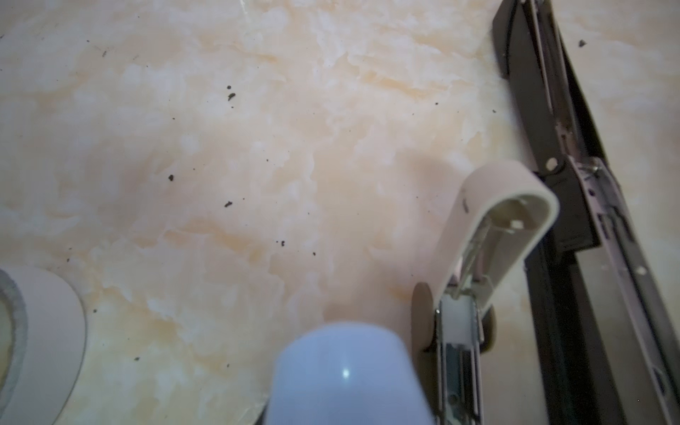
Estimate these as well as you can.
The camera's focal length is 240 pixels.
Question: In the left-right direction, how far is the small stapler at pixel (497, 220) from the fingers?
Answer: Roughly 4.8 centimeters right.

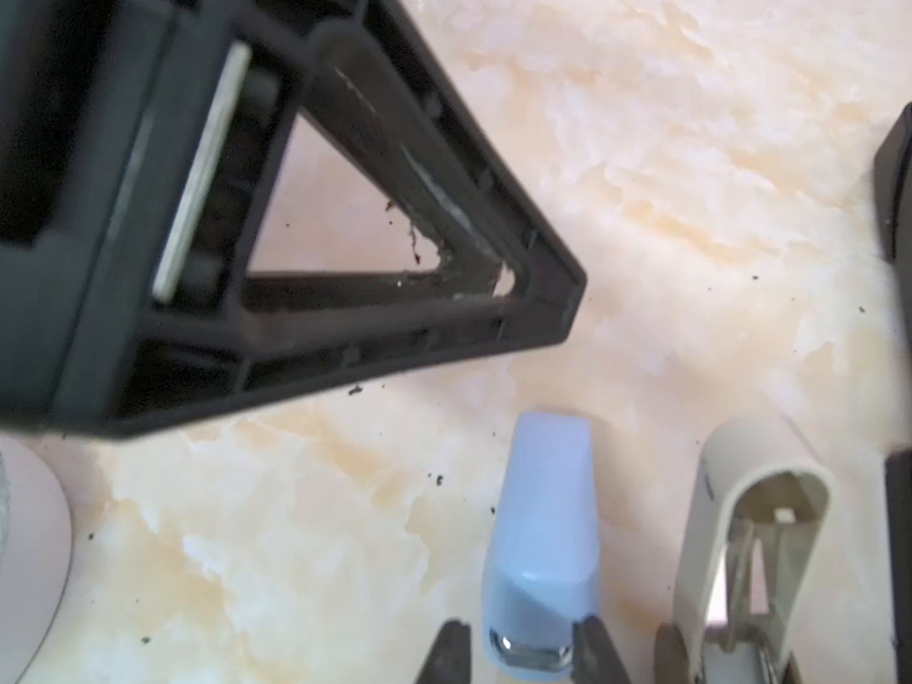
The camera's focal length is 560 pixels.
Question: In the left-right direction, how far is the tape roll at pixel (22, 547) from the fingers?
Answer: Roughly 12.4 centimeters left.

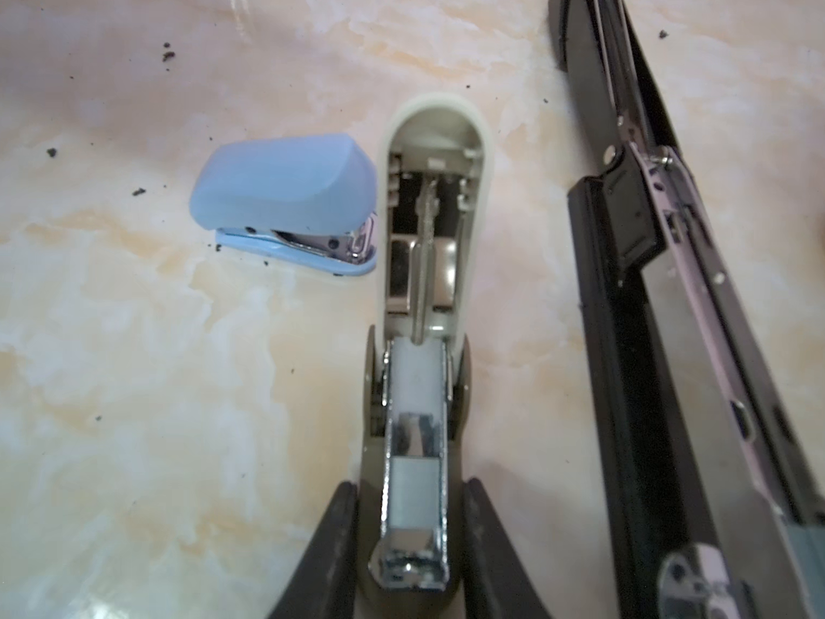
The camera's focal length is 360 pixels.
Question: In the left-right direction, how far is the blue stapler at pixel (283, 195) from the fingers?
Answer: Roughly 3.2 centimeters left.

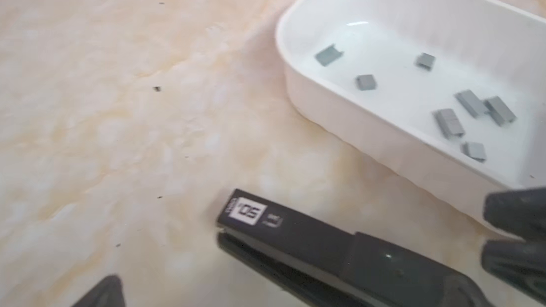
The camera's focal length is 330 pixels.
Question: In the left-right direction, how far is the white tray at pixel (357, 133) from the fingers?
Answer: Roughly 6.0 centimeters right.

